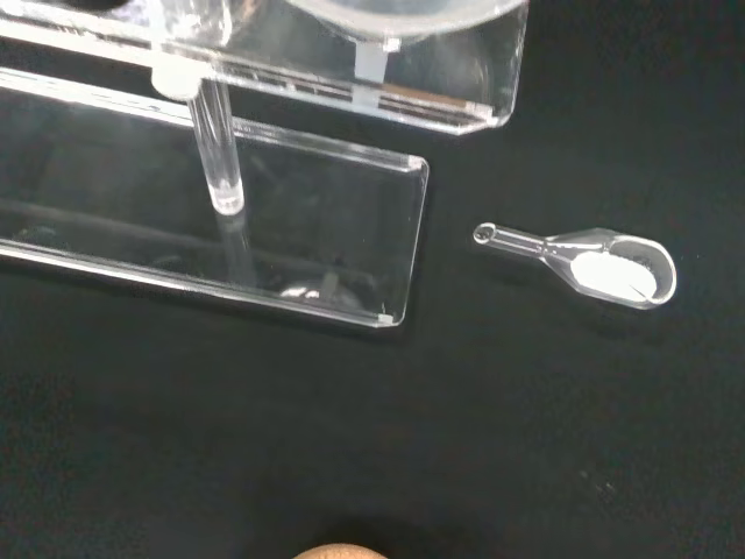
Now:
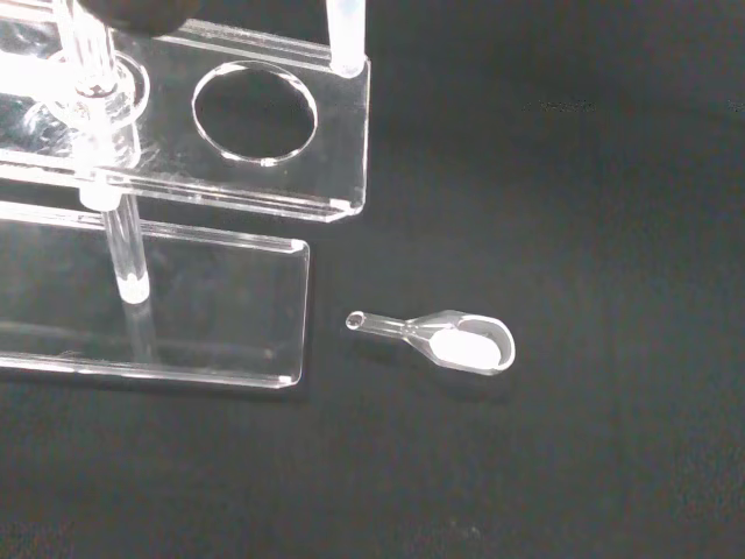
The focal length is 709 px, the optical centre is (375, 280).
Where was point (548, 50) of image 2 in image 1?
out of view
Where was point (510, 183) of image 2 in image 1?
[685, 78]
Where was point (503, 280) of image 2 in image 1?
[667, 196]
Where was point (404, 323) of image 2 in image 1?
[543, 240]
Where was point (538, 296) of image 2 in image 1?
[709, 218]
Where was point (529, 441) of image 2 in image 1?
[683, 390]
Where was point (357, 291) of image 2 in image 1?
[489, 199]
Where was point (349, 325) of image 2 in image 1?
[477, 238]
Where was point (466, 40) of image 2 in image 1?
out of view
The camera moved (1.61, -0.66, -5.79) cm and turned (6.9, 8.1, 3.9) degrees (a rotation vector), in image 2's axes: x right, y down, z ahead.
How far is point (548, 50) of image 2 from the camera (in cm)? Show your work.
In image 1: out of view, so can't triangulate
Estimated depth ≈ 58.4 cm
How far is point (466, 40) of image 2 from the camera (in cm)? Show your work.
In image 1: out of view, so can't triangulate
Estimated depth ≈ 56.7 cm
